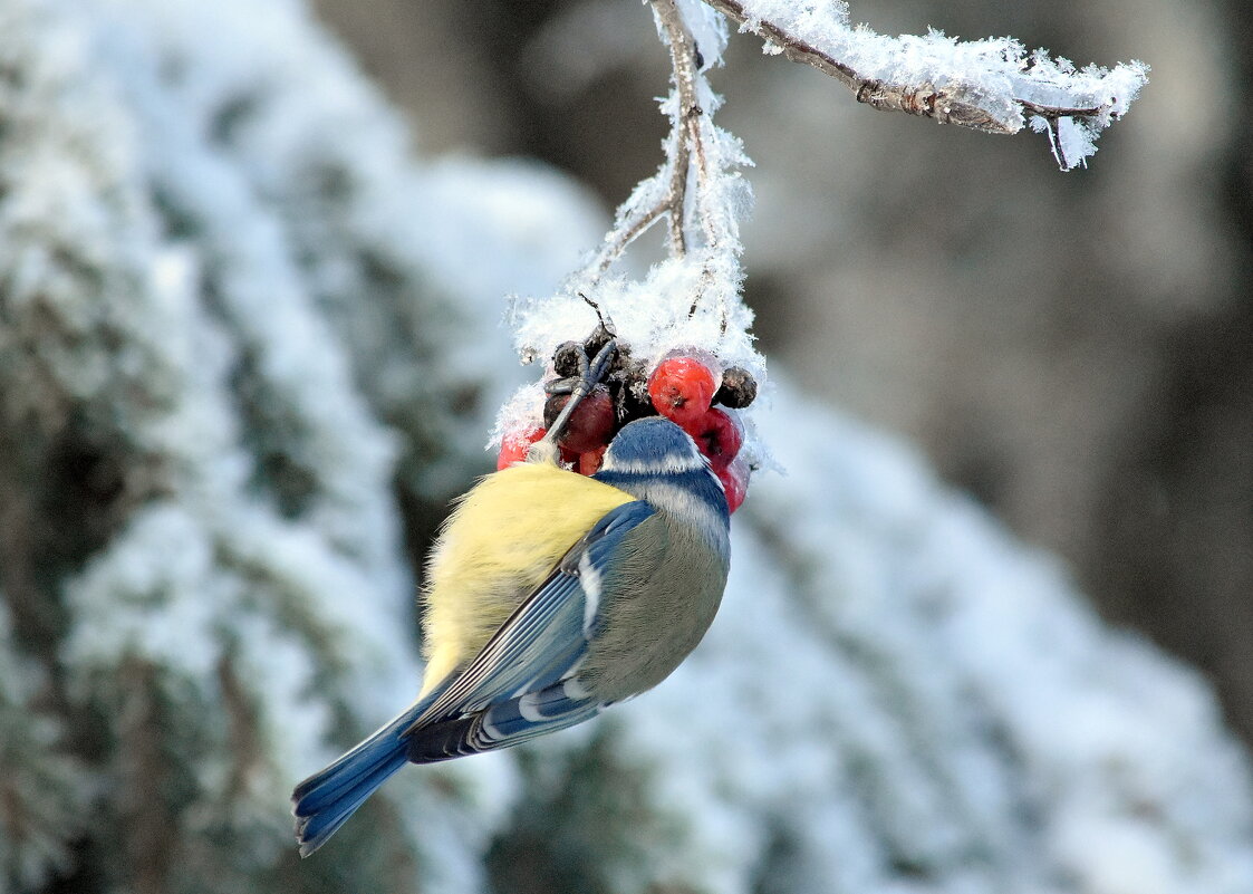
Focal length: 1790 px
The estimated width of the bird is 43 mm.
